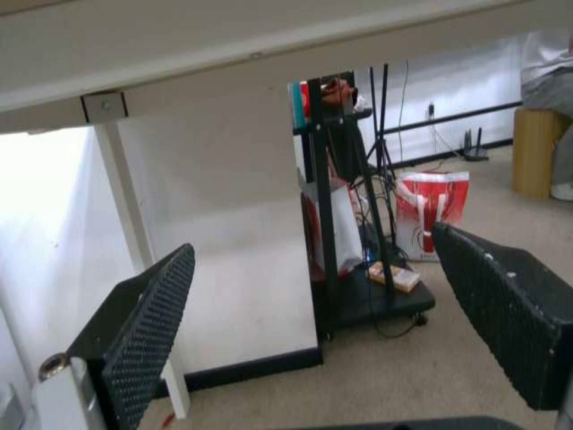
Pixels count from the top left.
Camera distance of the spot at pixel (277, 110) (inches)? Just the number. 30.3
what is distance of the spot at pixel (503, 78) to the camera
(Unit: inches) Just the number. 109.0
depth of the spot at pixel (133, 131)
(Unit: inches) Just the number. 29.6
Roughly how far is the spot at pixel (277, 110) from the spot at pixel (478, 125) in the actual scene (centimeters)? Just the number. 283.8
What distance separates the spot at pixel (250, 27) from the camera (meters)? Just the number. 0.202
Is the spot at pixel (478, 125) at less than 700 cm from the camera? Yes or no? Yes.
